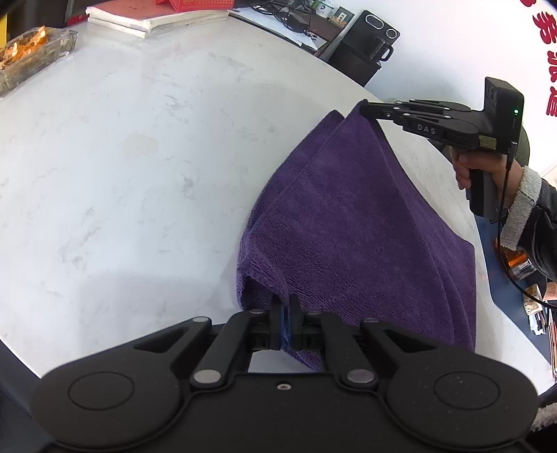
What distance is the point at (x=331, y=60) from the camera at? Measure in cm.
Roughly 140.7 centimetres.

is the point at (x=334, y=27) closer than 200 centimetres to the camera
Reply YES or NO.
YES.

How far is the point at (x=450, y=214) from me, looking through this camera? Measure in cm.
About 39.5 centimetres.

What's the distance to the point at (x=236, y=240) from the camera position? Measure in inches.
That's 6.3 inches.

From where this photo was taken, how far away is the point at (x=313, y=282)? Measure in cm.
It's 16.8 centimetres away.

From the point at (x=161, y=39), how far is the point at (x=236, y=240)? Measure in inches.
The distance is about 12.5 inches.

